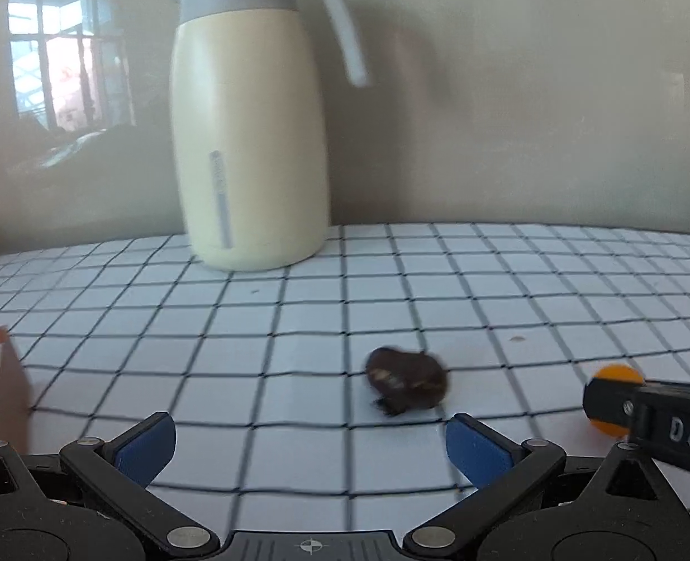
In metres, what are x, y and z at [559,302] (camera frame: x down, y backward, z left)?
(0.014, -0.293, -0.167)

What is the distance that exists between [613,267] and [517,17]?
28.7 cm

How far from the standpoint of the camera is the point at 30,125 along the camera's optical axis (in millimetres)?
401

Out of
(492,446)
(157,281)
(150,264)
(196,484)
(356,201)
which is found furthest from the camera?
(356,201)

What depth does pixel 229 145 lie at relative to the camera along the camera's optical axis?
0.30 meters

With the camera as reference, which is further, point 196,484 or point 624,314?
point 624,314

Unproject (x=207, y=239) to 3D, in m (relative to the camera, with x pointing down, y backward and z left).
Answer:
(-0.036, -0.333, 0.114)

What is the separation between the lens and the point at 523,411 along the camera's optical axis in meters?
0.20

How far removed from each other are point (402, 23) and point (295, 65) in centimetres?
16.5

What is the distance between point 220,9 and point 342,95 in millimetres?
178

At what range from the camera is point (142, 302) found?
30.6 centimetres

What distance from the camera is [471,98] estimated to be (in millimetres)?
414

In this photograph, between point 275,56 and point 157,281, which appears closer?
point 275,56

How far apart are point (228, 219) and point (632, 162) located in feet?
1.62

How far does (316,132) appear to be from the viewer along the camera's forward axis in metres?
0.34

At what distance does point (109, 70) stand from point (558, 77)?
0.52m

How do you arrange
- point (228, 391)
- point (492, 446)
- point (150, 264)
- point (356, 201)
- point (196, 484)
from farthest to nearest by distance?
point (356, 201), point (150, 264), point (228, 391), point (196, 484), point (492, 446)

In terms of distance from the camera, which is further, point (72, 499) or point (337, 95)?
point (337, 95)

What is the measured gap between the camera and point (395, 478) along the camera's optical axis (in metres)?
0.17

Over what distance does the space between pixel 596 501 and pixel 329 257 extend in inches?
12.52

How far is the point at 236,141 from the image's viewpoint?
0.973 feet

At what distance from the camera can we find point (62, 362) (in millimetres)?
235

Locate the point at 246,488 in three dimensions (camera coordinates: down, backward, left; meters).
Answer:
(0.089, -0.160, 0.041)
